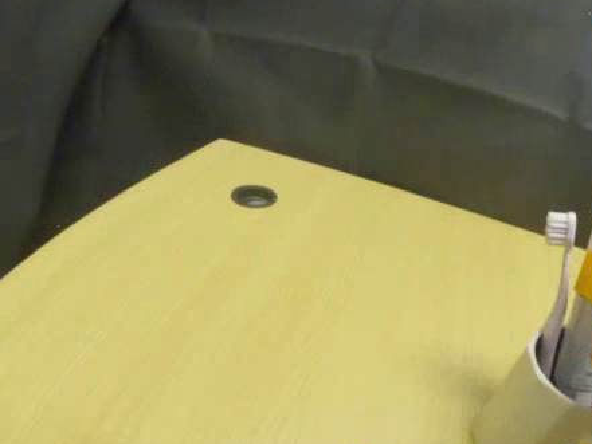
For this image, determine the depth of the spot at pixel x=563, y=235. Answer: 215 millimetres
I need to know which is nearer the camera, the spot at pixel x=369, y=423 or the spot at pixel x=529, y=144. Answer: the spot at pixel x=369, y=423
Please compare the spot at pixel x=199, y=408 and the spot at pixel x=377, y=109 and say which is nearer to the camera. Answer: the spot at pixel x=199, y=408
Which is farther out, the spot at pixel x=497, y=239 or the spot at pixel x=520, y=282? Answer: the spot at pixel x=497, y=239
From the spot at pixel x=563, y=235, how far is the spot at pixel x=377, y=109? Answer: 443 millimetres
